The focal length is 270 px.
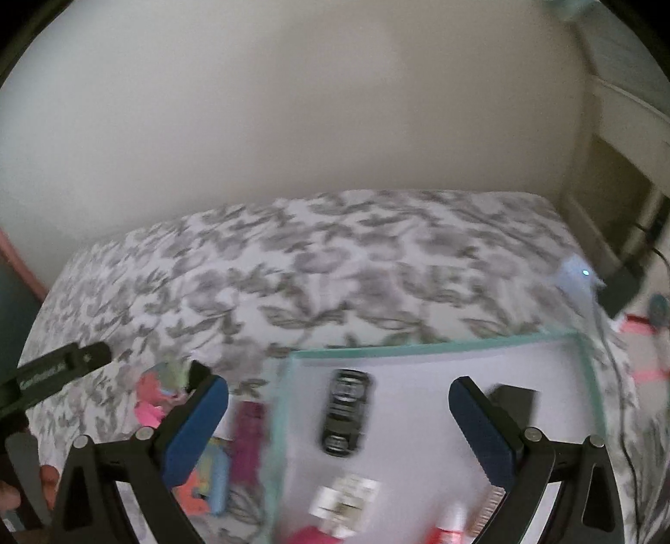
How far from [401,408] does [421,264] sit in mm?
166

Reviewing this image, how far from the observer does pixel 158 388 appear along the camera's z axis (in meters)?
0.190

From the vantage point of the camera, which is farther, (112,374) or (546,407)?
(112,374)

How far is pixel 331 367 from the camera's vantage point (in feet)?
0.752

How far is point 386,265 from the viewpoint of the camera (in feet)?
0.989

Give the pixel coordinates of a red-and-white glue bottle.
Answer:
(448, 528)

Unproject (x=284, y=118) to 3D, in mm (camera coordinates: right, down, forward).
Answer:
(-82, -253, 379)

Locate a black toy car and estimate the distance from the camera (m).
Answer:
(344, 412), 0.175 m

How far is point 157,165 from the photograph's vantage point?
16.74 inches

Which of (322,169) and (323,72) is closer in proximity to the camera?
(323,72)

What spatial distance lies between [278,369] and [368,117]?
380 mm

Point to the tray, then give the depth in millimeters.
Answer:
[418,351], 206 millimeters

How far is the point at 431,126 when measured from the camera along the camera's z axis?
1.209 feet

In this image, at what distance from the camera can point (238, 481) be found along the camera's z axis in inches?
6.32

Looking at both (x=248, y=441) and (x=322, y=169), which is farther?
(x=322, y=169)

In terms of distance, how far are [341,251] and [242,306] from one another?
137 mm

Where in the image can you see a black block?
(515, 399)

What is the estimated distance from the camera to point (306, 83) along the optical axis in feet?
1.103

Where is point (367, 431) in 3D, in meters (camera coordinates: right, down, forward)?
(0.026, 0.128, 0.186)

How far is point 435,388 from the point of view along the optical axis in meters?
0.202

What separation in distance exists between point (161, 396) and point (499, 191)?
1.950ft
